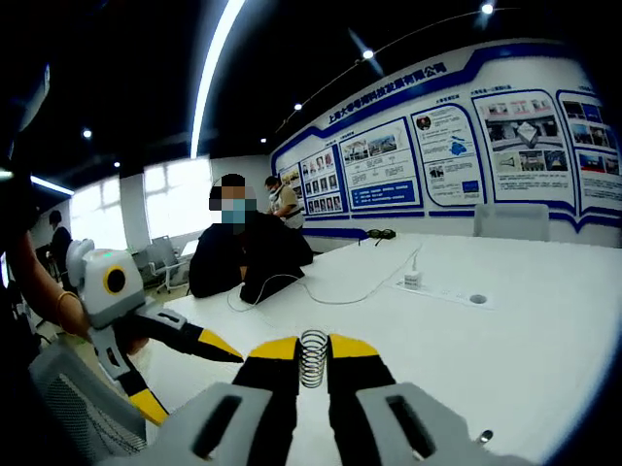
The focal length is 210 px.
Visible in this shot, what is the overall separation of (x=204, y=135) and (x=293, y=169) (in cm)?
210.2

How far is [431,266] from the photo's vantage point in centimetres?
55.1

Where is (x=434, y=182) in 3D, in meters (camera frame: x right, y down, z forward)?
(1.279, -0.621, 1.841)

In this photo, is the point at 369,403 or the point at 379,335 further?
the point at 379,335

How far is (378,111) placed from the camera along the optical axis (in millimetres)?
2114

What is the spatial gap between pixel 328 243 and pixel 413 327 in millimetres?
3415

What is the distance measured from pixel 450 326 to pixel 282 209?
2.388 m

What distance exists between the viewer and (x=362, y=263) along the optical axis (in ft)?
2.336

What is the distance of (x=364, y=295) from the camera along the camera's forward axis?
1.541 feet

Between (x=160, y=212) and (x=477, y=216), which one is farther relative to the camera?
(x=160, y=212)

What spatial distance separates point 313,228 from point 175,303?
3.480 meters

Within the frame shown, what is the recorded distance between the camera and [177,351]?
0.974 feet

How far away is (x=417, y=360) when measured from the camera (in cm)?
22.6

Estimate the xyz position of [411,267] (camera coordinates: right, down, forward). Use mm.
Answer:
(300, 84, 579)

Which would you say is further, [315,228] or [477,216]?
[315,228]

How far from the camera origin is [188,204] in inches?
151.58

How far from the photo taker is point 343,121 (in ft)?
8.623
